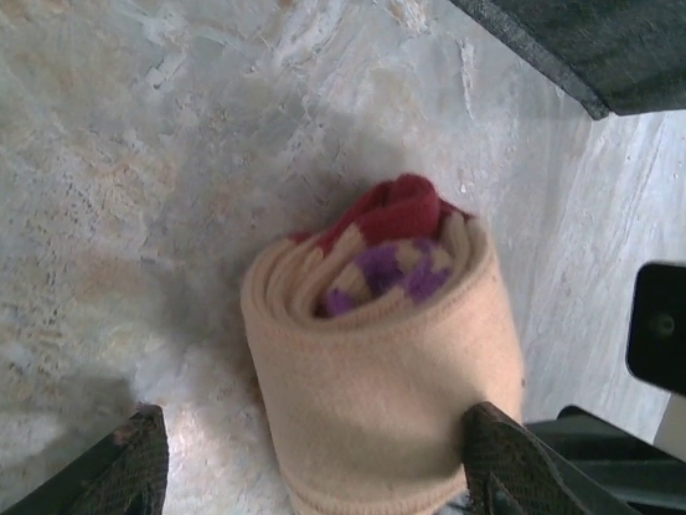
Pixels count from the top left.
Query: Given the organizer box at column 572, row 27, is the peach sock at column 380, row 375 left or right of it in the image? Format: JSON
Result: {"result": "left"}
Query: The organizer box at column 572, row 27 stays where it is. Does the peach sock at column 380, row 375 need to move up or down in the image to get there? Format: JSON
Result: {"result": "up"}
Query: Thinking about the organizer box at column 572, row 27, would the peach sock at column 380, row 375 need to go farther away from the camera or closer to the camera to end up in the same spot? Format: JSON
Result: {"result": "farther"}
